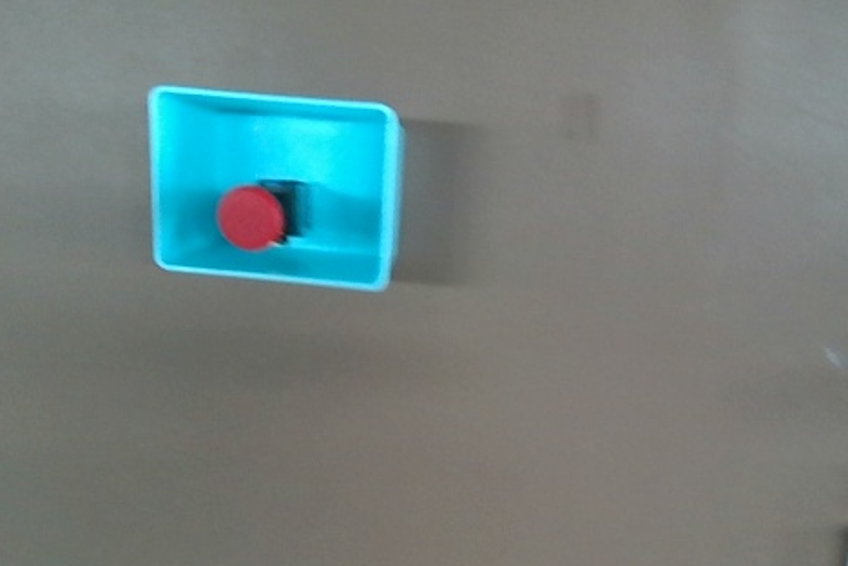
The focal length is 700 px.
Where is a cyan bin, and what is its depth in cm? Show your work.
Location: (366, 269)
Edge pixels: (151, 178), (400, 199)
Size in pixels = √((400 − 151)² + (199 − 178)²) = 250 px
Real size ≈ 15.3 cm
Depth = focal length × real size / size in pixels = 700 × 15.3 / 250 = 42.8 cm
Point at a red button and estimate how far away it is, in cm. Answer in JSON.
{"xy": [250, 218], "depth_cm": 42.0}
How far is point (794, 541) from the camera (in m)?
0.530
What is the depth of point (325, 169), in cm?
48.5
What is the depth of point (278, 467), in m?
0.540
